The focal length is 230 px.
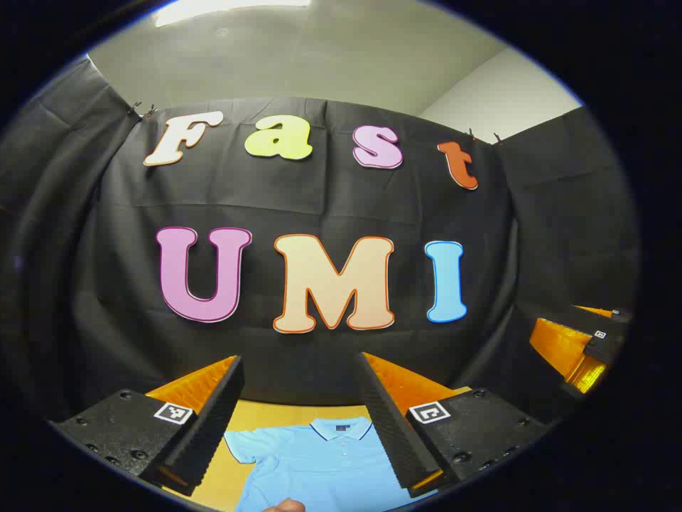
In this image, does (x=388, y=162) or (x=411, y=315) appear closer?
(x=411, y=315)

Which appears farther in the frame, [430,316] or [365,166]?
[365,166]

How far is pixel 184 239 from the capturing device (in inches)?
20.74

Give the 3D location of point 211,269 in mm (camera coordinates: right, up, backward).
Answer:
(-352, -40, -547)

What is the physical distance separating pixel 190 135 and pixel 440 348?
1.269 m

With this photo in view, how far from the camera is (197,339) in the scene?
51.6 centimetres

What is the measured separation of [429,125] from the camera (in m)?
0.844

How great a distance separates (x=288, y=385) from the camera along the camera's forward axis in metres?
0.559

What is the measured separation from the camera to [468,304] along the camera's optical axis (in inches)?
26.15

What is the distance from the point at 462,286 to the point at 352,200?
472 millimetres

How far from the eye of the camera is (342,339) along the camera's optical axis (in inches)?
23.27

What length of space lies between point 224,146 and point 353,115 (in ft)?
1.783

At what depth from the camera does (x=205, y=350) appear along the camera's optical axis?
0.519 m

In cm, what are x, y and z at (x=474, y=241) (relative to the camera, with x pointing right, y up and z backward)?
(47.1, 5.8, -69.3)

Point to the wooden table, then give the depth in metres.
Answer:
(266,414), 0.482 metres

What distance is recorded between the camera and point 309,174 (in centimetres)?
67.3

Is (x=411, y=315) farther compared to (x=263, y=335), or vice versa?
(x=411, y=315)

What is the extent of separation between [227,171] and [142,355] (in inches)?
30.31
